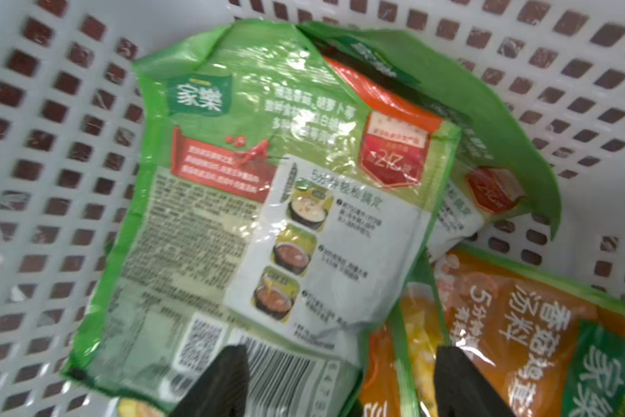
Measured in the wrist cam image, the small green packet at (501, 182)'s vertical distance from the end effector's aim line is 1.4 centimeters up.
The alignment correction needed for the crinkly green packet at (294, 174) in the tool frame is 1.9 centimeters to the left and 2.5 centimeters up.
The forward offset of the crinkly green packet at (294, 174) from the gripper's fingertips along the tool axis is 5.8 centimeters.
